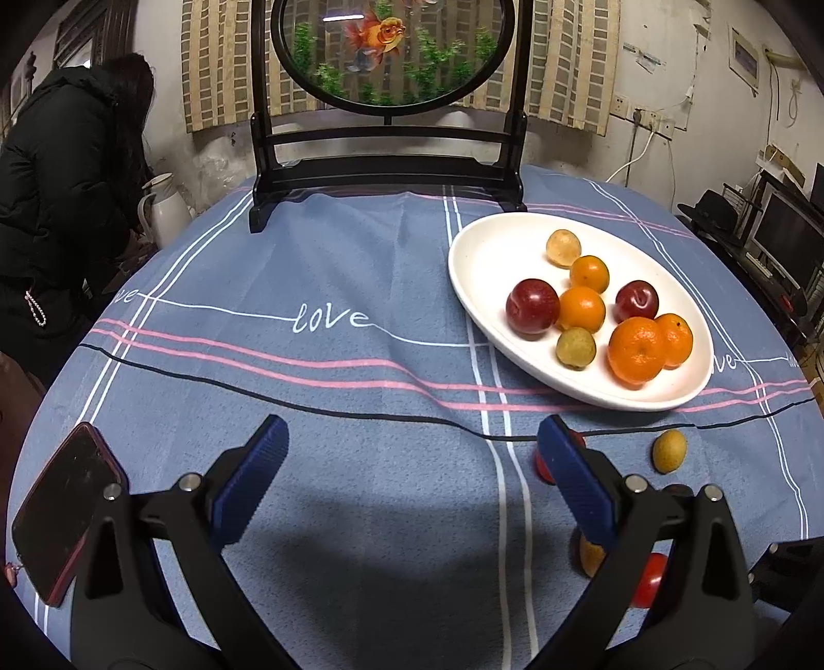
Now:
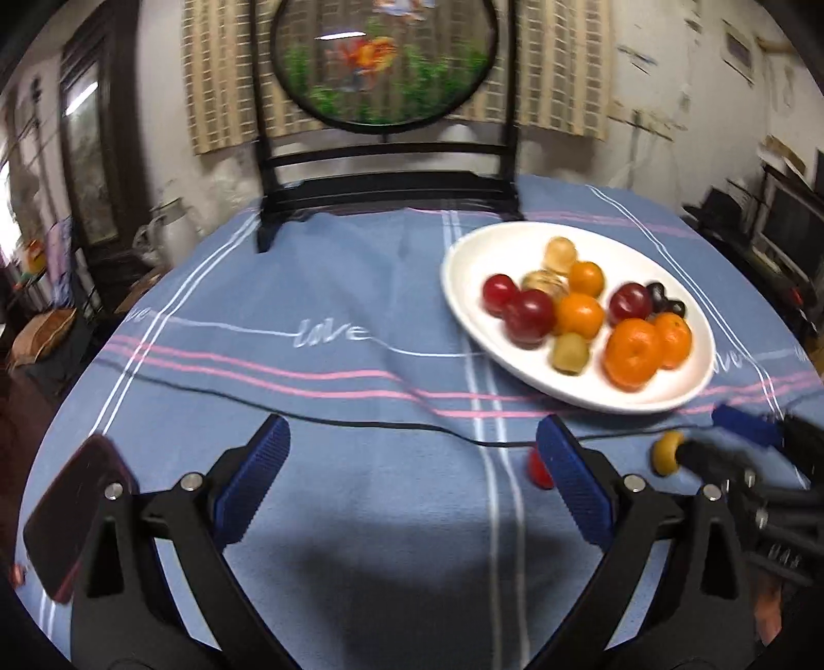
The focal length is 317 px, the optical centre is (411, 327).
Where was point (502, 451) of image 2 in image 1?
[509, 445]
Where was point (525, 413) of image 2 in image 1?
[531, 406]
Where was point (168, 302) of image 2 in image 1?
[158, 283]
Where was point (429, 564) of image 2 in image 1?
[437, 561]
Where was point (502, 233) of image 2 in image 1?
[506, 222]
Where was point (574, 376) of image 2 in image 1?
[578, 371]
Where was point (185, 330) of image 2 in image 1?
[175, 313]
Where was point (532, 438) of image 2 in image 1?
[536, 435]
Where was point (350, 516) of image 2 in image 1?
[355, 513]
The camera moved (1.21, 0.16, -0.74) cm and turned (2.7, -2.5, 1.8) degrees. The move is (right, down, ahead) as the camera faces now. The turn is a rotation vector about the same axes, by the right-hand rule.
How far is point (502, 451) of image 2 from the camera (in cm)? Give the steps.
Match in image 1: (509, 445)
Lens distortion: too large to triangulate
Depth by eye ≈ 16.8 cm
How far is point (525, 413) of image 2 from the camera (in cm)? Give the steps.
Match in image 1: (531, 406)
Lens distortion: too large to triangulate
Depth by eye ≈ 18.2 cm
